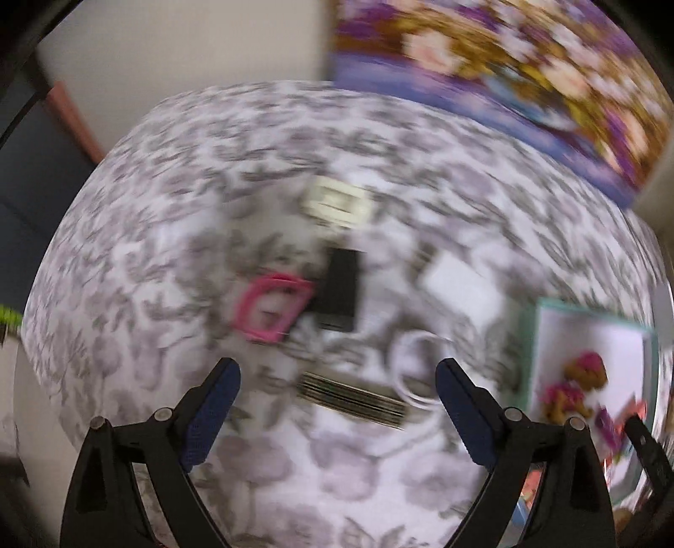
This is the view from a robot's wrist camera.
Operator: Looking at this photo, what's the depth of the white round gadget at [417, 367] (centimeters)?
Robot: 18.3cm
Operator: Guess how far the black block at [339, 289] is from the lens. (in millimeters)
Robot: 169mm
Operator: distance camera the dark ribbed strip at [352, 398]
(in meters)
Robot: 0.165m
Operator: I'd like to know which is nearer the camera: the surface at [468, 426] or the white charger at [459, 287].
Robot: The surface at [468, 426]
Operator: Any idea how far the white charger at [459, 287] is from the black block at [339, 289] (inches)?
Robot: 3.5in
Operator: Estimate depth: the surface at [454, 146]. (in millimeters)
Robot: 264mm
